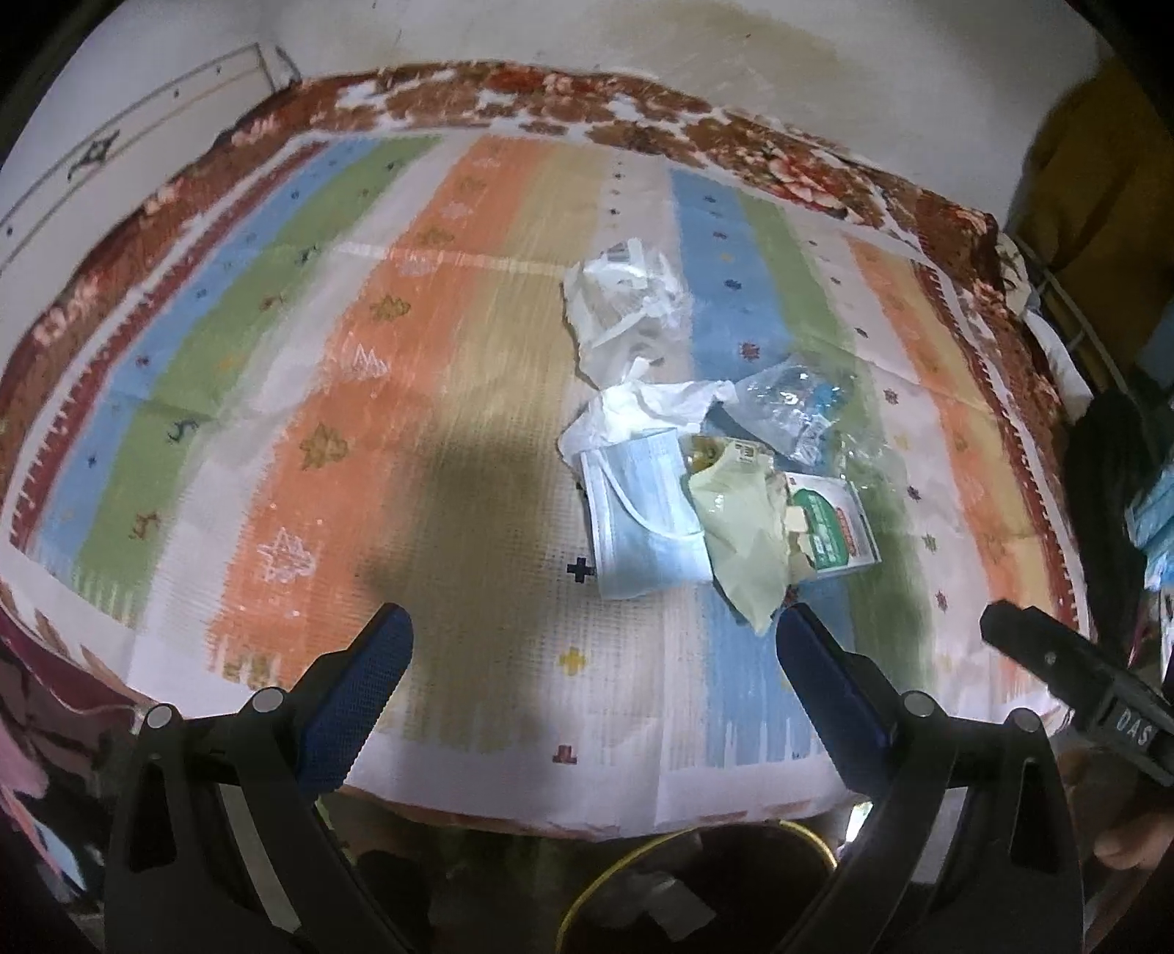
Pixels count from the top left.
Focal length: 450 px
(1) Please check if the light blue face mask at (646, 528)'s width goes beyond 96 mm.
Solution: No
(2) Length of the light blue face mask at (646, 528)? [millimeters]
Solution: Along its longest axis, the light blue face mask at (646, 528) measures 87 mm.
(3) How far away from the viewer does the light blue face mask at (646, 528) sit? [millimeters]
Solution: The light blue face mask at (646, 528) appears at a camera distance of 247 mm.
